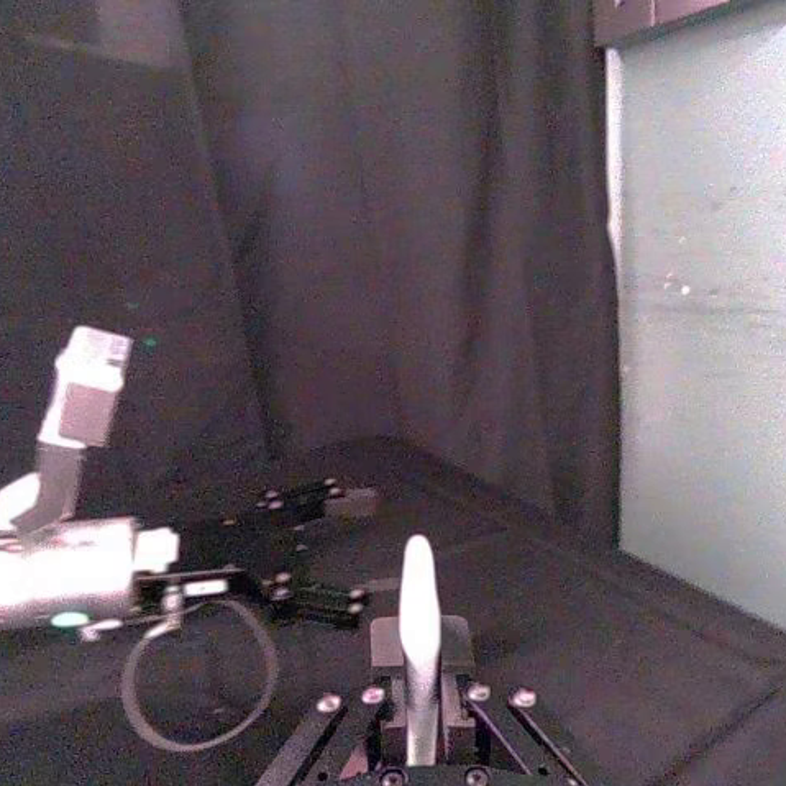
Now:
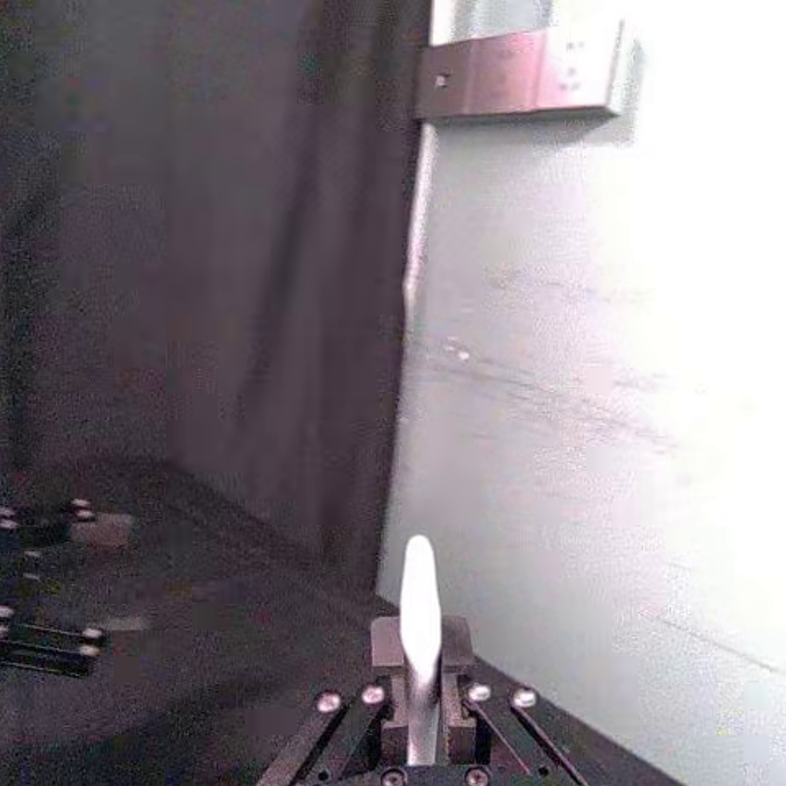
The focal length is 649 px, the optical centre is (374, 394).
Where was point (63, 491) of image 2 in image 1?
[314, 473]
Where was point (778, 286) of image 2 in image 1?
out of view
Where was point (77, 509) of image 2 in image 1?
[328, 487]
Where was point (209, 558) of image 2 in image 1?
[447, 523]
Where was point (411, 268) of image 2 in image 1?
[612, 208]
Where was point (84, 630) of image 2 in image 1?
[350, 591]
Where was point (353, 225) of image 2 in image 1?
[543, 178]
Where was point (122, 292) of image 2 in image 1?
[335, 290]
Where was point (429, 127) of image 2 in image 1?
[612, 52]
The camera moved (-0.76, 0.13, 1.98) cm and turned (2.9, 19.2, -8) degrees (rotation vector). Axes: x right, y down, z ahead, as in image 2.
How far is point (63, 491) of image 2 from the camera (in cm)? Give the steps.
In image 1: (314, 473)
Lens distortion: small
Without the rotation = (314, 473) rotated by (-2.9, -19.2, 8) degrees = (63, 490)
Parallax in y = 490 - 491 = -1 px, too small to triangulate
Depth ~ 72.7 cm
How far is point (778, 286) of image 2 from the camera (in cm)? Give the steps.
In image 1: out of view, so can't triangulate
Depth ~ 60.7 cm
